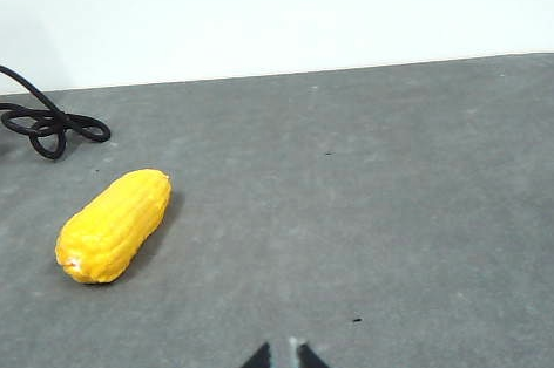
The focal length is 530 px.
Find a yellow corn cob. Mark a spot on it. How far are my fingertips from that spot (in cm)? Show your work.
Where the fingertips would meet: at (288, 354), depth ~ 13.4 cm
Yellow corn cob: at (98, 243), depth ~ 33.3 cm
Ahead = object depth - fingertip depth = 33.3 - 13.4 = 19.9 cm
Right of the fingertips ~ -12.0 cm
Down from the fingertips ~ -3.2 cm
Distance = sqrt(ahead**2 + right**2 + down**2) = sqrt(19.9**2 + (-12.0)**2 + (-3.2)**2) = 23.5 cm
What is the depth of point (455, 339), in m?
0.291
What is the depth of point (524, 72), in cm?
67.3
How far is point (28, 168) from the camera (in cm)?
52.3
